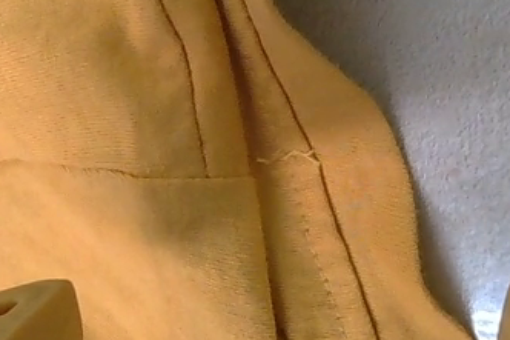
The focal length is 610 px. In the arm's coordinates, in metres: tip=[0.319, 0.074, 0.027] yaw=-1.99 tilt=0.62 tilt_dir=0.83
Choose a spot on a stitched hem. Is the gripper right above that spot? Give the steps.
Stitched hem: pixel (321, 233)
Where the gripper would land: (334, 269)
Error right in the image ≈ -0.003 m
Error up in the image ≈ 0.006 m
Image right, in the arm's axes = (cos(yaw), sin(yaw)) = (cos(-1.99), sin(-1.99)) = (-0.407, -0.913)
Image up, in the arm's axes = (-sin(yaw), cos(yaw)) = (0.913, -0.407)
Move = error right × image right + error up × image up = -0.003 × (-0.407, -0.913) + 0.006 × (0.913, -0.407) = (0.007, 0.000) m
New position = tip + move = (0.319, 0.074) + (0.007, 0.000) = (0.326, 0.074) m
Length of the move = √(0.007² + 0.000²) = 0.007 m
Lined up (within 0.02 m)? 0.007 < 0.02, so yes
